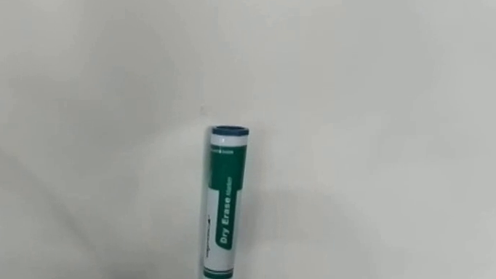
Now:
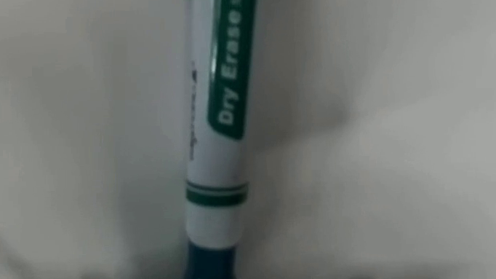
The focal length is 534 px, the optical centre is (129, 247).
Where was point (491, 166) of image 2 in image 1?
[340, 258]
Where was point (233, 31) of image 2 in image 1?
[226, 205]
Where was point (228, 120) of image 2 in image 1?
[224, 241]
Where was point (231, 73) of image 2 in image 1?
[226, 222]
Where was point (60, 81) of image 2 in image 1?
[140, 221]
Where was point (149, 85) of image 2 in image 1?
[180, 223]
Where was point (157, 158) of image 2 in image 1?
[183, 255]
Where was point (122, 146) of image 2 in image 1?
[167, 250]
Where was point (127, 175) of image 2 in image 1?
[169, 263]
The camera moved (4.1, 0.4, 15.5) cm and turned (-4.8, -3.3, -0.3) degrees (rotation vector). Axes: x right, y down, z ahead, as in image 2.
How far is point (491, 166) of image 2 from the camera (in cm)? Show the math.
In image 1: (340, 258)
Lens distortion: small
With the camera's turn undone = (340, 258) rotated by (4.8, 3.3, 0.3) degrees = (377, 214)
Disparity in x = 377 - 491 = -114 px
Pixels from centre = 377 - 129 = 248 px
Depth = (focal length * move right - pixels from centre * move ahead) / disparity = (534 * 4.1 - 248 * 15.5) / (-114) = (2189.4 - 3844) / (-114) = -1654.6 / (-114) = 14.5 cm
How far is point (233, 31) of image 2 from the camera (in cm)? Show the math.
In image 1: (226, 205)
Lens distortion: small
With the camera's turn undone = (226, 205) rotated by (4.8, 3.3, 0.3) degrees = (260, 159)
Disparity in y = 159 - 31 = 128 px
Pixels from centre = 159 - 247 = -88 px
Depth = (focal length * move down - pixels from centre * move ahead) / disparity = (534 * 0.4 - (-88) * 15.5) / 128 = (213.6 - (-1364)) / 128 = 1577.6 / 128 = 12.3 cm
